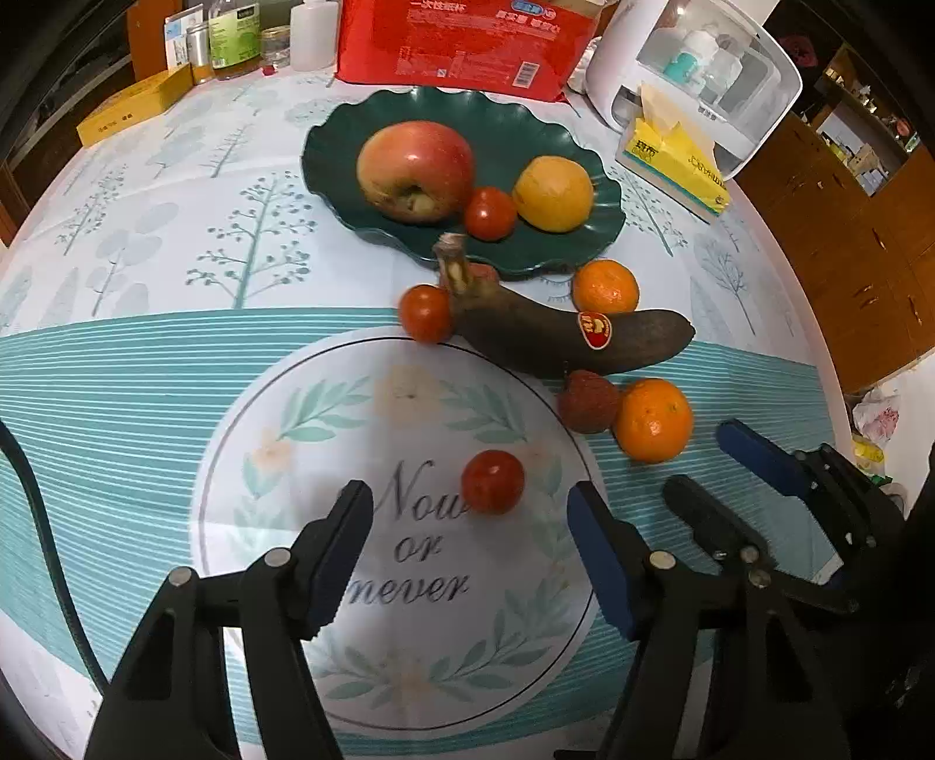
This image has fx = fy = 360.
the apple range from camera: 15.4 cm
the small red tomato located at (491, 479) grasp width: 2.6 cm
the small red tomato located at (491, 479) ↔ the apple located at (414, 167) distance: 15.3 cm
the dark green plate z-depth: 26.2 cm
